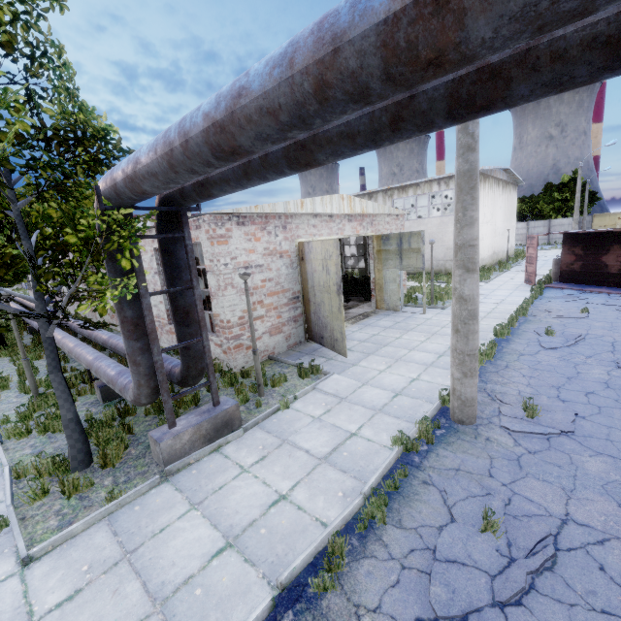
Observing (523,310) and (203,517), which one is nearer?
(203,517)

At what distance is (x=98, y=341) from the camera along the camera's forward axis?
1177 centimetres

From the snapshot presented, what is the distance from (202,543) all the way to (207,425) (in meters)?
2.36

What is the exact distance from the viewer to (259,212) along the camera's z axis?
33.0ft

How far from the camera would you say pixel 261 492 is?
16.8 feet

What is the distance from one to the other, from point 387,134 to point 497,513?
505 centimetres

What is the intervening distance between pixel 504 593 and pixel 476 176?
19.1 ft

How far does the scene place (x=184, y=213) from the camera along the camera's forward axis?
19.7 feet

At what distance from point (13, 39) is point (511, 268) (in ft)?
104

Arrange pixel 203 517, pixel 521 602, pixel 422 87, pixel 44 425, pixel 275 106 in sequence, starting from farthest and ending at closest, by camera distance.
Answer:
pixel 44 425 → pixel 203 517 → pixel 521 602 → pixel 422 87 → pixel 275 106

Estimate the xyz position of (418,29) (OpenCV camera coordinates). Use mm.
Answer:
(546, -1419, 1568)

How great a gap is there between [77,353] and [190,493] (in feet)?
24.1

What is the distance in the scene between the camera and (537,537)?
392cm

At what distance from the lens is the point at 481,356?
891 cm

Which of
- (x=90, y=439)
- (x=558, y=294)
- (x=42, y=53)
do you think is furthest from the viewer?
(x=558, y=294)

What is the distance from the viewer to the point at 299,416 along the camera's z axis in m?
7.25

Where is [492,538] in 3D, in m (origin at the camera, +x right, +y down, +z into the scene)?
(2.36, 2.95, 4.02)

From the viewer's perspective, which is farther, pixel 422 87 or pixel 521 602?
pixel 521 602

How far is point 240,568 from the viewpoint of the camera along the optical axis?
3951 millimetres

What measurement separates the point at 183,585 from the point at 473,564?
353 cm

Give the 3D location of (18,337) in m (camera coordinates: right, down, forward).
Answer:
(-8.58, 0.79, 9.14)

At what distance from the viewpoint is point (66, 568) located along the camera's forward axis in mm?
4168

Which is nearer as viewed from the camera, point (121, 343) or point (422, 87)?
point (422, 87)
